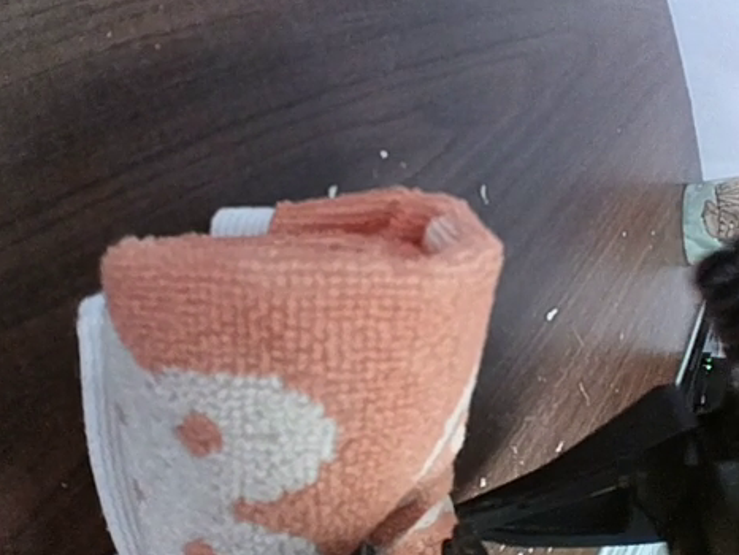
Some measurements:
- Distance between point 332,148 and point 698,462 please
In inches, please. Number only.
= 5.3
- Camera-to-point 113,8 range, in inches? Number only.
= 3.5
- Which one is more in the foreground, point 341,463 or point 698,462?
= point 341,463
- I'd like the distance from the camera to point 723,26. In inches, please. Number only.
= 15.8
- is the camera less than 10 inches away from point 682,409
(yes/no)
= Yes.
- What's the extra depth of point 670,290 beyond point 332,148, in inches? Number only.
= 9.0
